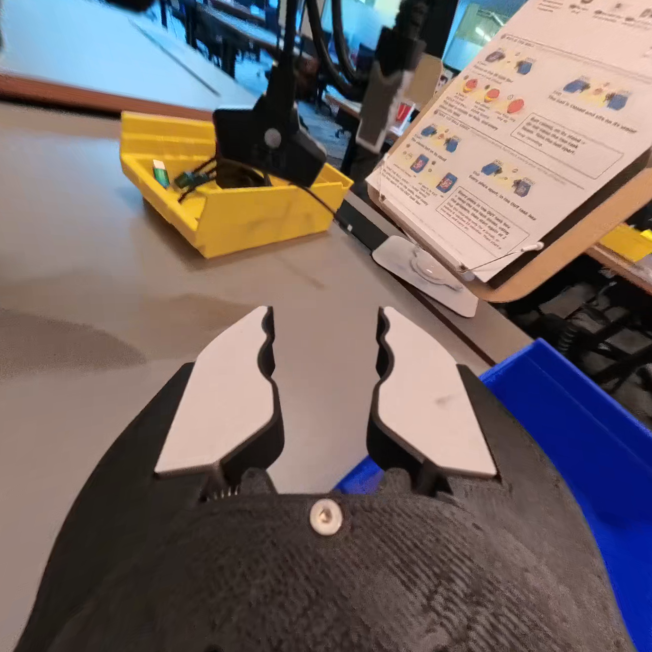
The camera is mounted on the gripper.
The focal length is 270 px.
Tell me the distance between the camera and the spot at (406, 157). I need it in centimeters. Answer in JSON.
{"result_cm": 46.8}
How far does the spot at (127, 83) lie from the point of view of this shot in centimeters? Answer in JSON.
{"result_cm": 62.5}
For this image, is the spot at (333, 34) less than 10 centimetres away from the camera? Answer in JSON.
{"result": false}
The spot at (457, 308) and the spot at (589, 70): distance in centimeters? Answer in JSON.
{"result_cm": 34.7}
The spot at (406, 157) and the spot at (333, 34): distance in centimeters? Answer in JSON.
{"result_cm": 33.9}
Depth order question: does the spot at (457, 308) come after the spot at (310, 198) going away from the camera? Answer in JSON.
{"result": true}
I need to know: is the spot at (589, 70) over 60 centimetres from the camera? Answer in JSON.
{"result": false}
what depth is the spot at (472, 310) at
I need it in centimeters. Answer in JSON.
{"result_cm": 52.1}
